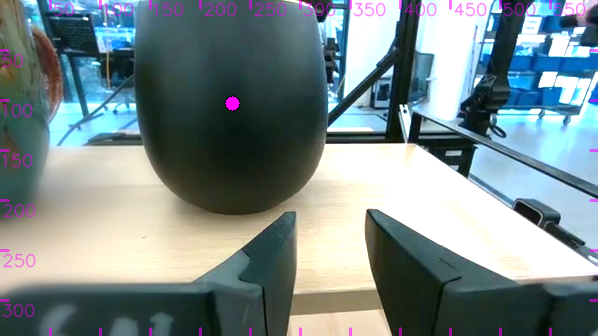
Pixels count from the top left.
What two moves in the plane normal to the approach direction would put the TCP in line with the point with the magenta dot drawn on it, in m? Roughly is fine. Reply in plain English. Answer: Move 0.04 meters left and 0.04 meters up.
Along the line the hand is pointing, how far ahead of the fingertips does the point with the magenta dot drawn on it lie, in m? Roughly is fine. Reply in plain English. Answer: That'd be 0.04 meters.
